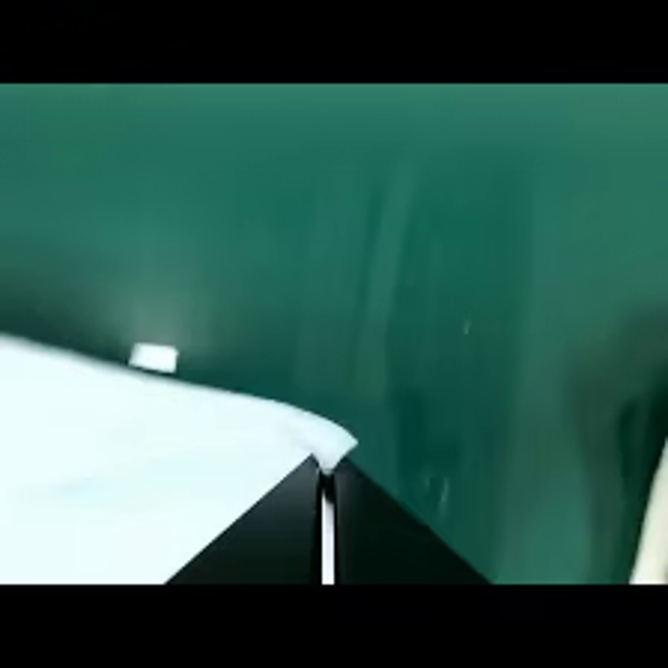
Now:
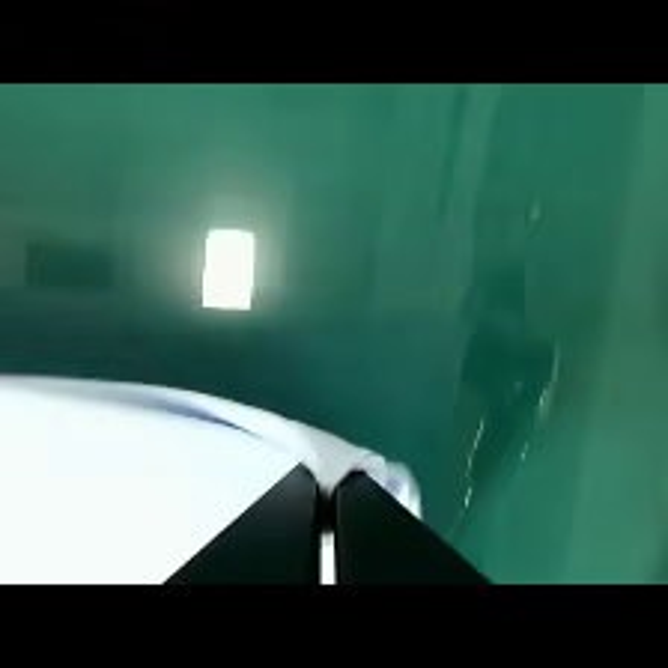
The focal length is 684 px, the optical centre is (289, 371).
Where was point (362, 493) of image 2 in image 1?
on the gripper
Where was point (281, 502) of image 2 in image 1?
on the gripper
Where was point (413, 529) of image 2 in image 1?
on the gripper
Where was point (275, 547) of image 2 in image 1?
on the gripper
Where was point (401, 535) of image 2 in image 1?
on the gripper
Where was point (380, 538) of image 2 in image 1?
on the gripper
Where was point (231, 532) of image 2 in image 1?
on the gripper
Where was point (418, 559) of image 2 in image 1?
on the gripper
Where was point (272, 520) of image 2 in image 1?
on the gripper
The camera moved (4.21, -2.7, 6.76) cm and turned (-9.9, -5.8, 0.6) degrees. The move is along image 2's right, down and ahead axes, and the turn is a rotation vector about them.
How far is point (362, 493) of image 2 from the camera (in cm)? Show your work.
In image 1: it moves with the camera, so can't triangulate
Estimated depth ≈ 13.9 cm
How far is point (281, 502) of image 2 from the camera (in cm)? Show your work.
In image 1: it moves with the camera, so can't triangulate
Estimated depth ≈ 13.5 cm
